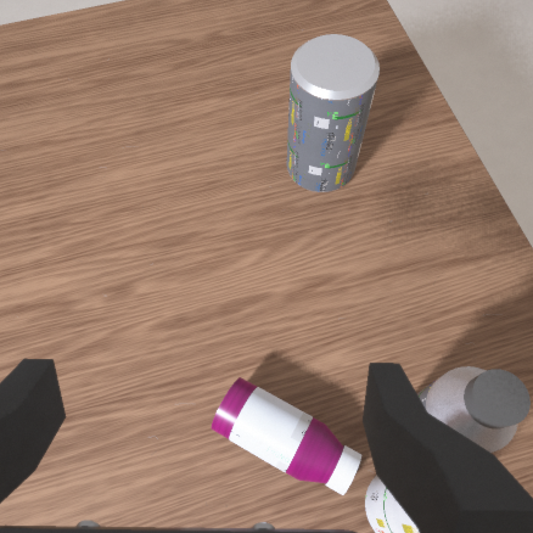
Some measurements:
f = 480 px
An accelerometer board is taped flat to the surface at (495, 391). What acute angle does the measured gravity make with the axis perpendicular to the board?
0 deg.

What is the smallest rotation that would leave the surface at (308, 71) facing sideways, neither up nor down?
89 deg.

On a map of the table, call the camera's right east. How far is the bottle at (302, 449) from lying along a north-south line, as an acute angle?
60 deg.

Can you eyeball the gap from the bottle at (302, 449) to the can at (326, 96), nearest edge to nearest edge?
190 millimeters.

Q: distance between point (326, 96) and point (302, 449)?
247 millimeters.

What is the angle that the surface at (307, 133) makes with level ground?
90 deg.

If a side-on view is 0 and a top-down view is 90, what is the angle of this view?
64 deg.

